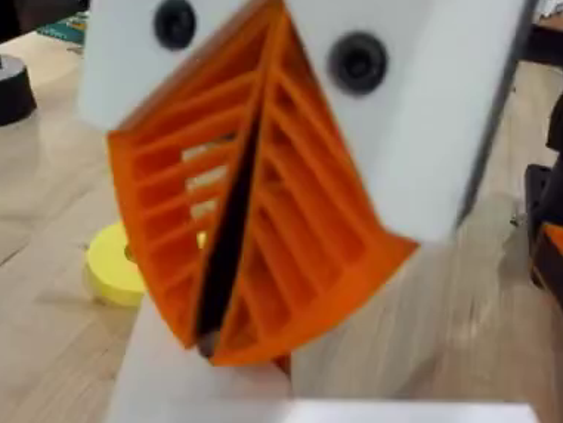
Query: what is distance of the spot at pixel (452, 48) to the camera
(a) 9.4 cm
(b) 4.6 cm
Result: (a) 9.4 cm
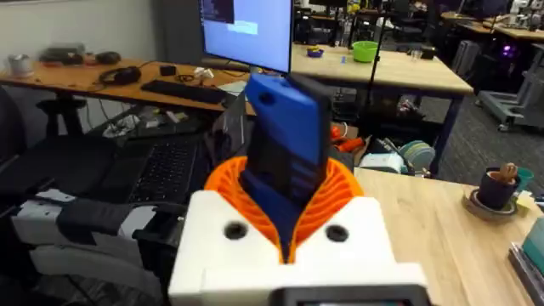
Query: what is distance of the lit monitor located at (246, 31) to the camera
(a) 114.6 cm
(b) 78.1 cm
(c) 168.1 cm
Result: (c) 168.1 cm
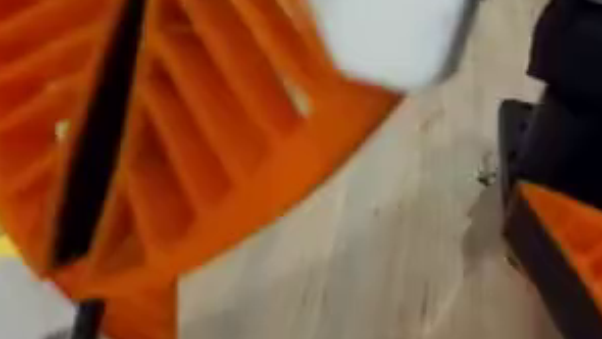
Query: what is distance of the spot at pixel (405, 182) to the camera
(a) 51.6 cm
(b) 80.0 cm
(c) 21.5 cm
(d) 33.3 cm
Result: (a) 51.6 cm
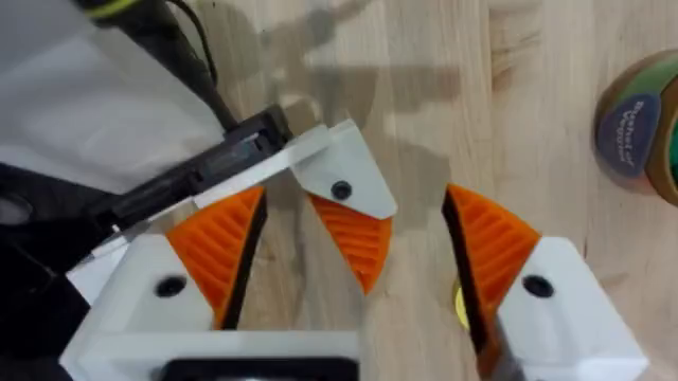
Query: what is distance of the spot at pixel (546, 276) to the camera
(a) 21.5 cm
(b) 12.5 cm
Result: (b) 12.5 cm
